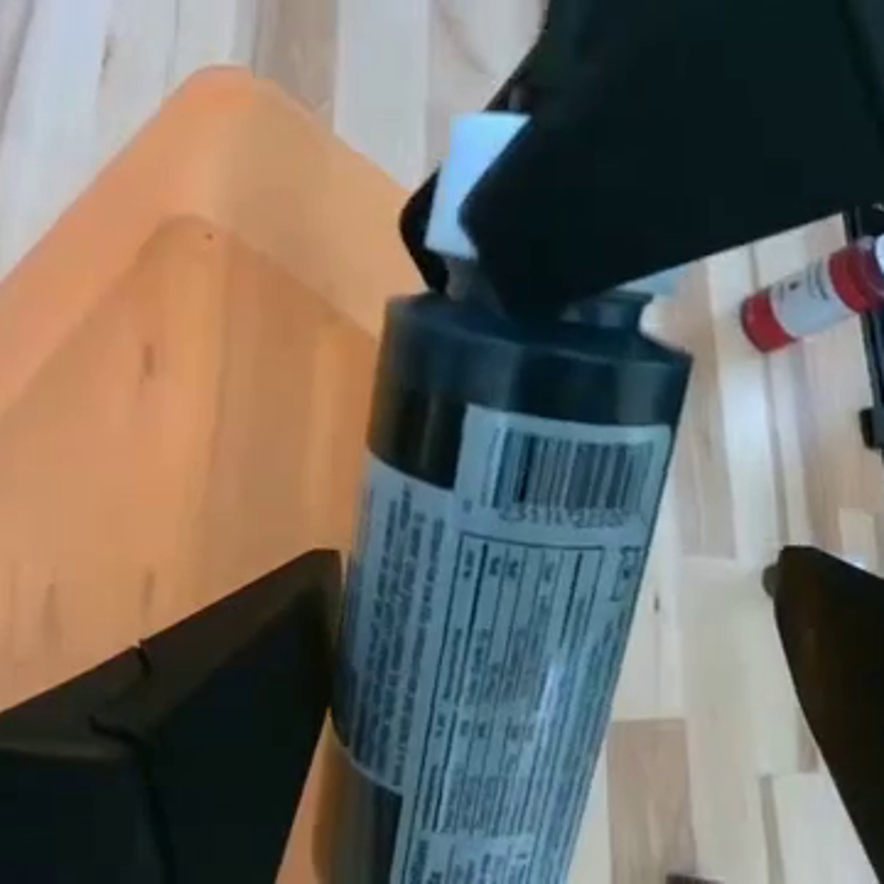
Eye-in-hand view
shift to point the fingers at the white cap located at (484, 131) - left: 0.4 inches and up: 2.3 inches
